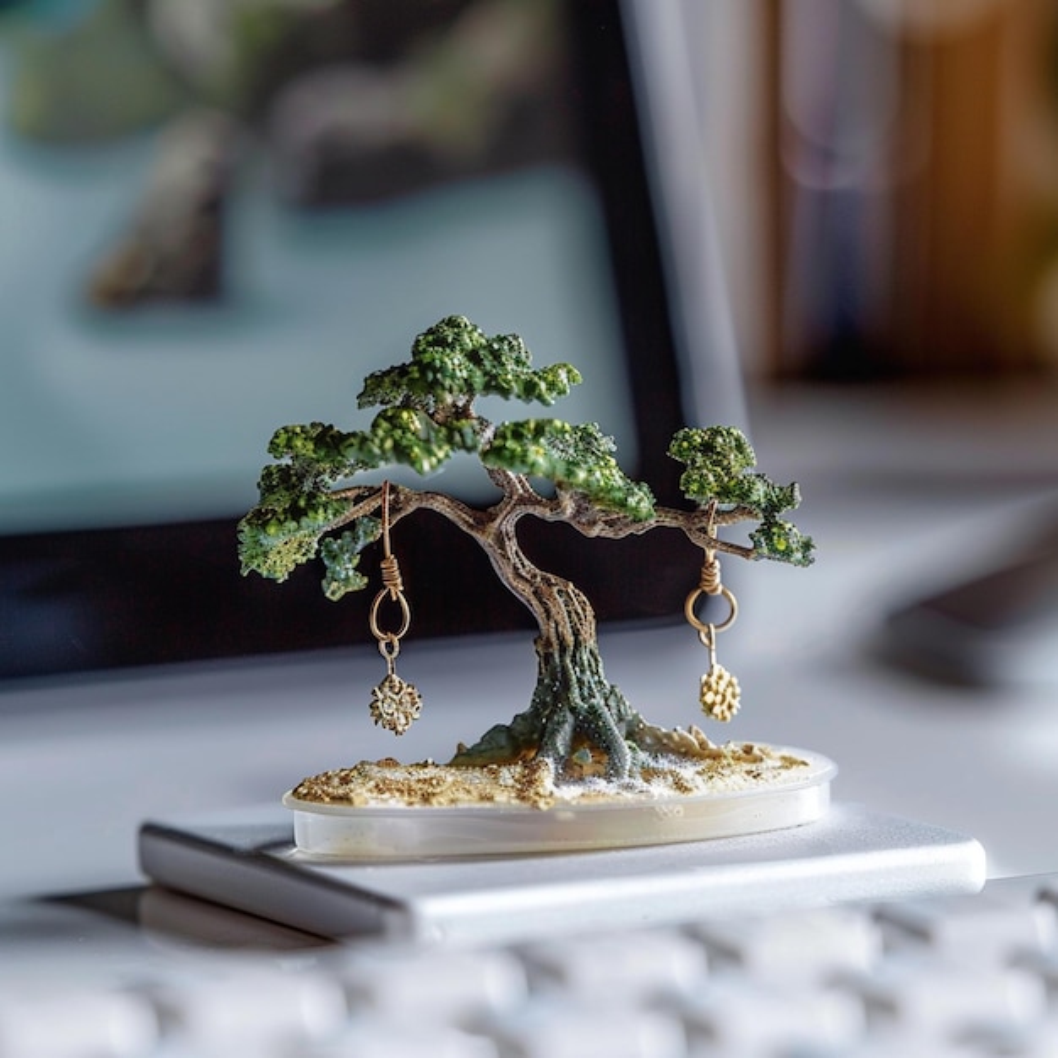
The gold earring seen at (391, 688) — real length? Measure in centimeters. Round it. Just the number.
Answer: 3
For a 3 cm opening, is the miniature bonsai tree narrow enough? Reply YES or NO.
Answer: NO
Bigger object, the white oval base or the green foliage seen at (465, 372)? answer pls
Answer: white oval base
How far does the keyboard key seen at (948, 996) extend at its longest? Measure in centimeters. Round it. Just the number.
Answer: 2
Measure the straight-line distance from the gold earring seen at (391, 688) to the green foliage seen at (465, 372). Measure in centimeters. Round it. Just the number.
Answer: 4
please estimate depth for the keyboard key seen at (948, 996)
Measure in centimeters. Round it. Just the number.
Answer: 26
